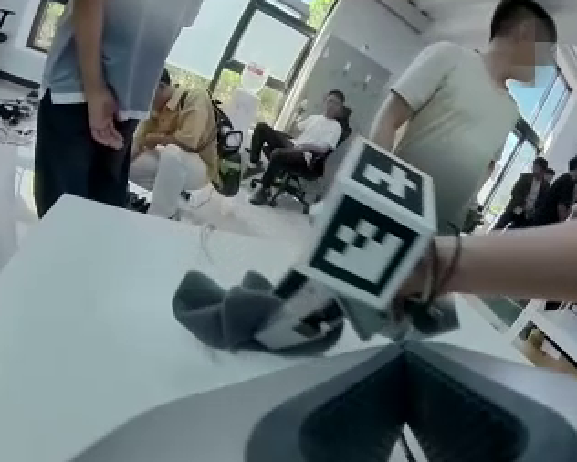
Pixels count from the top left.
Prompt: Give me the range from the camera to point (152, 307). Answer in a sentence.
Response: Point (152, 307) appears at a camera distance of 33 centimetres.

Prompt: What's the range from the camera to point (199, 21)? Answer in a sentence.
Response: Seen from the camera, point (199, 21) lies at a depth of 297 centimetres.

Prompt: How far apart, point to point, are point (314, 101) and point (366, 46)? Answer in a sentence.
Response: distance from point (314, 101) to point (366, 46) is roughly 99 centimetres

Prompt: Estimate the distance from the camera to point (331, 278). Answer in a sentence.
Response: The depth of point (331, 278) is 17 centimetres.

Prompt: please estimate depth for point (263, 216)
Answer in a sentence.
Response: Point (263, 216) lies at roughly 252 centimetres from the camera.

Prompt: Quick check: how far is point (152, 307) from point (331, 278)? Answer in a sentence.
Response: The actual distance between point (152, 307) and point (331, 278) is close to 25 centimetres.

Prompt: Between point (199, 21) and point (263, 216), what's the distance? Answer in a sentence.
Response: As the crow flies, point (199, 21) to point (263, 216) is 256 centimetres.

Prompt: Quick one: depth of point (459, 19)? Answer in a sentence.
Response: Point (459, 19) appears at a camera distance of 232 centimetres.

